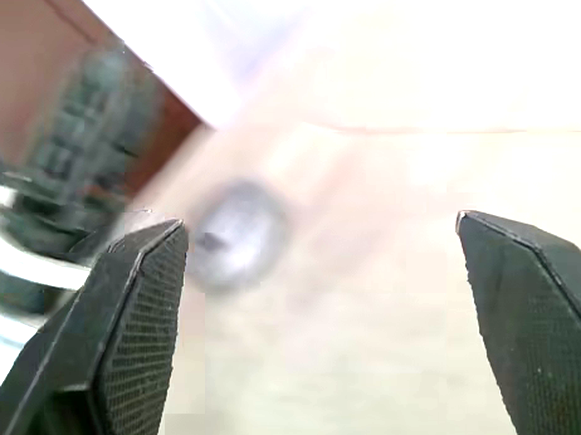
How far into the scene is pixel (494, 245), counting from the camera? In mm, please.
89mm

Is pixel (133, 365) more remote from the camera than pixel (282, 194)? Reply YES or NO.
NO

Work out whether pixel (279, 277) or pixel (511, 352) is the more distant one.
pixel (279, 277)

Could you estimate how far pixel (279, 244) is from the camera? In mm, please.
376mm

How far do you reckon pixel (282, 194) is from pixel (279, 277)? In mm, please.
97mm

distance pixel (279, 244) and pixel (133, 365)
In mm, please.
307mm

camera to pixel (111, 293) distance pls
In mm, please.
70mm

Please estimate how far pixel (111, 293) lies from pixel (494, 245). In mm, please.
65mm

